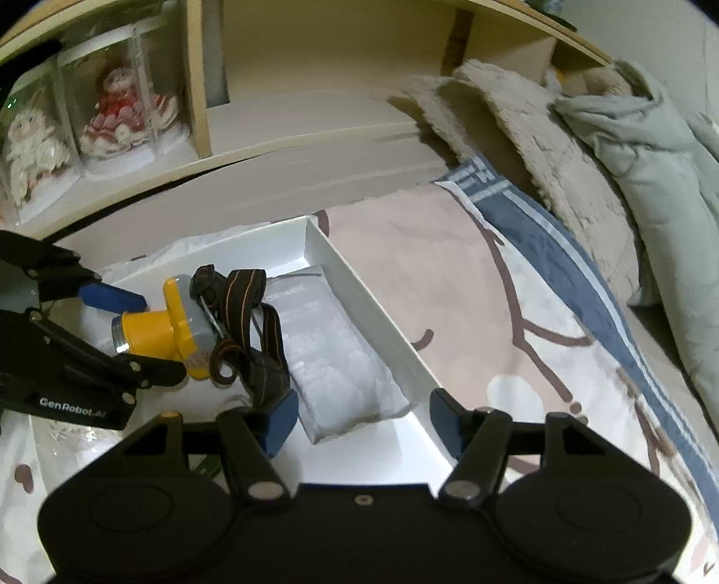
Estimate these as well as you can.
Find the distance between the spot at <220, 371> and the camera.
about 200 mm
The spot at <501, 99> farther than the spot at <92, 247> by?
about 58 mm
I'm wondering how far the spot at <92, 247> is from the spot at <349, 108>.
about 468 mm
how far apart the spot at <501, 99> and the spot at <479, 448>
about 451 mm
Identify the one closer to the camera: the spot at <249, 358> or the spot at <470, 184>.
the spot at <249, 358>
